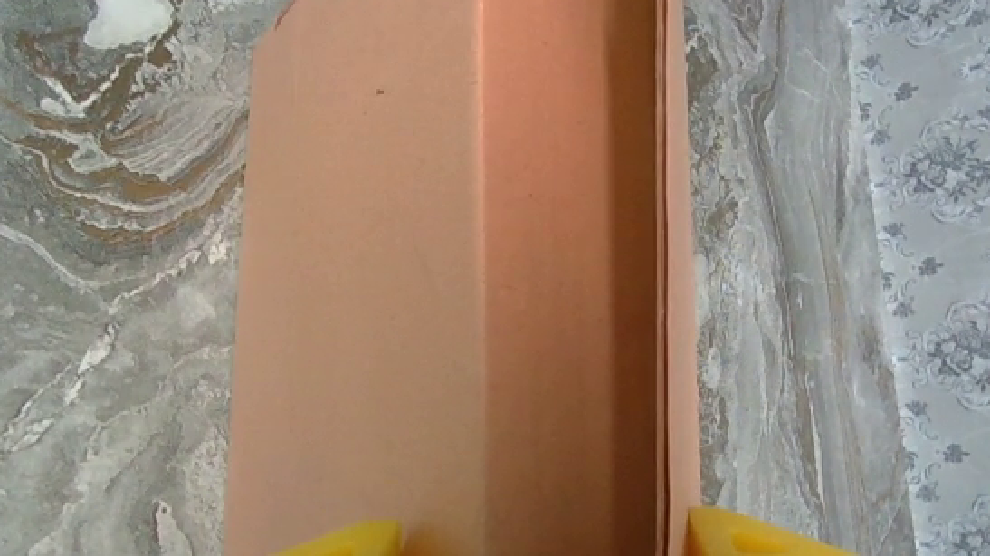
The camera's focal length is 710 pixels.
### how far left-right is the salmon-orange thin cardboard box near (x=475, y=299) relative to the hand
(Unit: cm) Tell me briefly.
Estimate: 0.8 cm left.

